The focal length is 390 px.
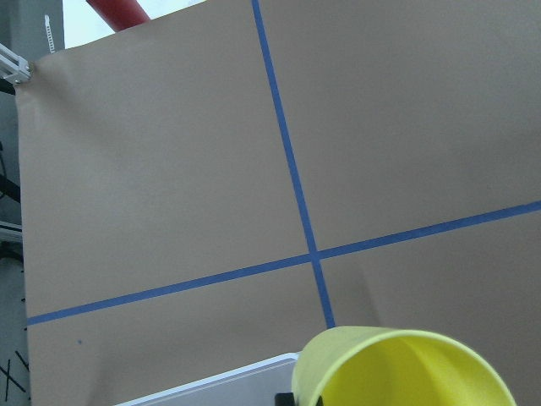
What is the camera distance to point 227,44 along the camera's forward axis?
552 mm

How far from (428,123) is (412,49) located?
0.102 metres

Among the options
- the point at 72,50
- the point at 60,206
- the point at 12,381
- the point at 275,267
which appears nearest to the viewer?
the point at 275,267

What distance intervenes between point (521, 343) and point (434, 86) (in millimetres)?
297

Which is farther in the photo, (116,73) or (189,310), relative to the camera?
(116,73)

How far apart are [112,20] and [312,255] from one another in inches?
19.84

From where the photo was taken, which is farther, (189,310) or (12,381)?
(12,381)

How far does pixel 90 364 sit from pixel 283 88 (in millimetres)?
429

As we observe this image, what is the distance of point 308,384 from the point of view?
17.0cm

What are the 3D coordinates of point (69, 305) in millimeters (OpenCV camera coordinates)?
(-265, 132, 517)

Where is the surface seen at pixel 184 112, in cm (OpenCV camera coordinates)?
(-11.9, -12.8, 54.3)

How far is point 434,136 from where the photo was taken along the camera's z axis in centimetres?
45.8

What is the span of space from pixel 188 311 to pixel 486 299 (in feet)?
1.092

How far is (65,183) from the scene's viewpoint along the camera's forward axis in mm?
561

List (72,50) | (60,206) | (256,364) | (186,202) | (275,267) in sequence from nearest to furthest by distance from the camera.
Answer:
1. (256,364)
2. (275,267)
3. (186,202)
4. (60,206)
5. (72,50)

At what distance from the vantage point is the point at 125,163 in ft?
1.791

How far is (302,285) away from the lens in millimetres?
454

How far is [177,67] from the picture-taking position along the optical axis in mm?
563

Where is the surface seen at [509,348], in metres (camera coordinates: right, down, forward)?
(0.239, 0.144, 0.393)

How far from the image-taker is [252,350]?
451 mm

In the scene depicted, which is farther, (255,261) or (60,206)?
(60,206)

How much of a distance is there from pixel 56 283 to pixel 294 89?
411 millimetres

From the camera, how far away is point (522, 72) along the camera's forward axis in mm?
451
